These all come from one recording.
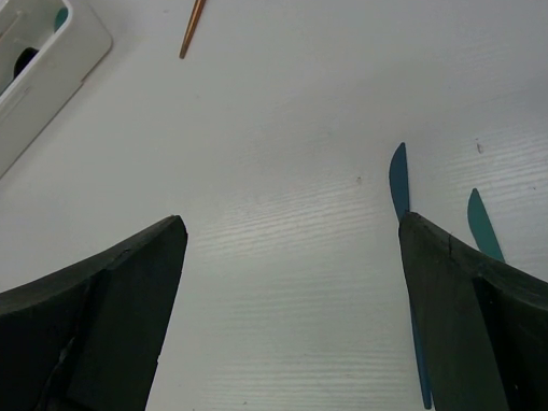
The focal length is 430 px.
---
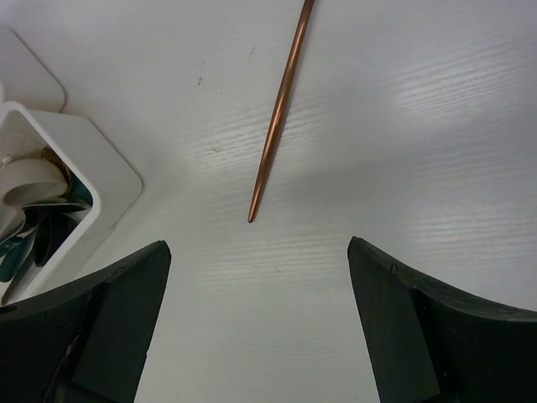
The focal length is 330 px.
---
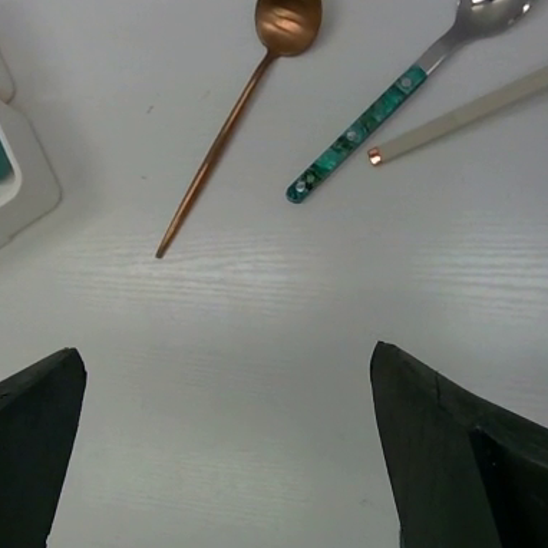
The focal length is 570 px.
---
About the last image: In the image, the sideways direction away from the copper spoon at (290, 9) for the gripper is left.
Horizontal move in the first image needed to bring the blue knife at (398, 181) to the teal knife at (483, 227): right.
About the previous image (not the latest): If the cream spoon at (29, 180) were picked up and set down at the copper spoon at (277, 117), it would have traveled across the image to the right.
